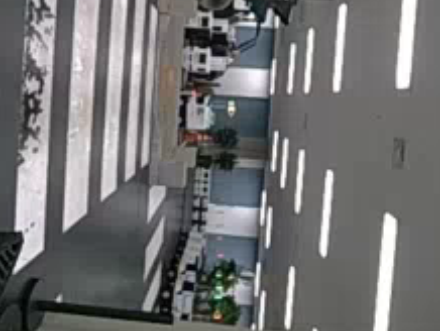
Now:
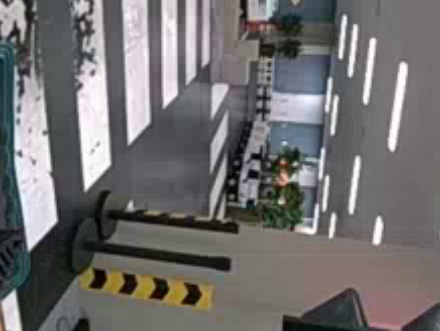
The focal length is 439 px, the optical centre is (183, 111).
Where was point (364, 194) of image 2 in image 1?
[299, 307]
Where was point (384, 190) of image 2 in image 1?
[318, 299]
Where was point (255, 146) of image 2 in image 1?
[190, 256]
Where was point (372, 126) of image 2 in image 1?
[304, 233]
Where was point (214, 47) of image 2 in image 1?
[154, 150]
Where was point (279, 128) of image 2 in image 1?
[215, 240]
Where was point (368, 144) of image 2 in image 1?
[300, 252]
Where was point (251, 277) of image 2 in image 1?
out of view
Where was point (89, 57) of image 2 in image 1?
[34, 134]
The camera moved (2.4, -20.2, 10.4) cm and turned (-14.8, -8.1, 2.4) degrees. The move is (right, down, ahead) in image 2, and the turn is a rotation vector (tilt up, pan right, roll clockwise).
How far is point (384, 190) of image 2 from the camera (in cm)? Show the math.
Same point in image 1: (318, 299)
Lens distortion: small
With the camera's turn undone = (318, 299) rotated by (14.8, 8.1, -2.4) degrees = (382, 175)
Shift in y = 175 - 190 = -15 px
Pixels from centre = 175 - 111 = 64 px
Depth = (focal length * move down - pixels from centre * move ahead) / shift = (439 * (-20.2) - 64 * 10.4) / (-15) = (-8867.8 - 665.6) / (-15) = -9533.4 / (-15) = 635.6 cm
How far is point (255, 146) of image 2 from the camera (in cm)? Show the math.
Same point in image 1: (190, 256)
Lens distortion: small
With the camera's turn undone = (190, 256) rotated by (14.8, 8.1, -2.4) degrees = (255, 137)
Shift in y = 137 - 146 = -9 px, too small to triangulate
Depth: about 1113.2 cm
